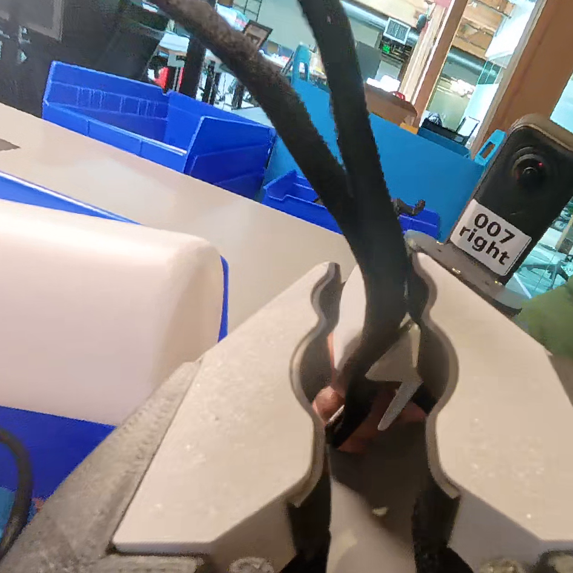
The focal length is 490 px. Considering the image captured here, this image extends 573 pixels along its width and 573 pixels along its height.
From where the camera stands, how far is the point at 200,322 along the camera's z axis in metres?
0.192

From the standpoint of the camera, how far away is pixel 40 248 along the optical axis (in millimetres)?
169

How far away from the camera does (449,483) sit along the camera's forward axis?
0.217 ft

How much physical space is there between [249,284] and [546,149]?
0.279 meters

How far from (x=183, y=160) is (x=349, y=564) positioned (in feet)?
1.840

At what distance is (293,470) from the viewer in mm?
72

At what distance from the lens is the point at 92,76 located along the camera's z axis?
77.4 cm

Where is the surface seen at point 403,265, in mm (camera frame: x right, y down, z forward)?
(30, -5, 116)

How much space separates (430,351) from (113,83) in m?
0.830

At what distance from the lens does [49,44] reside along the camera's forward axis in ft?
6.815

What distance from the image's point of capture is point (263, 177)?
941 mm

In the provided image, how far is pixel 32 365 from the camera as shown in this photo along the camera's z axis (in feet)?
0.550

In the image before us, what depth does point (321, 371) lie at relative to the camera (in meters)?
0.106

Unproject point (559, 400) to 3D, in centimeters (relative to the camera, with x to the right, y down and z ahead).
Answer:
(4.8, 2.0, 7.6)

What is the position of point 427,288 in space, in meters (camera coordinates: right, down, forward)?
(0.036, 0.001, 0.115)
